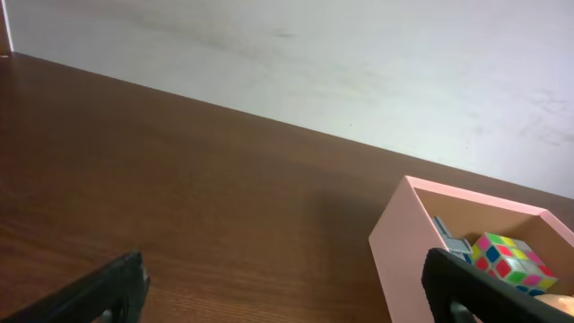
[request] How far back from the lens is point (526, 116) (m)? Roughly is fine. Digits only.
[reply] 0.60
[request] I want to know how far point (30, 239) is from point (333, 51). (in m) Roughly is fine. Digits only.
[reply] 0.51
[request] distance point (452, 151) and point (339, 187)
(in m) Roughly is fine. Digits only.
[reply] 0.34
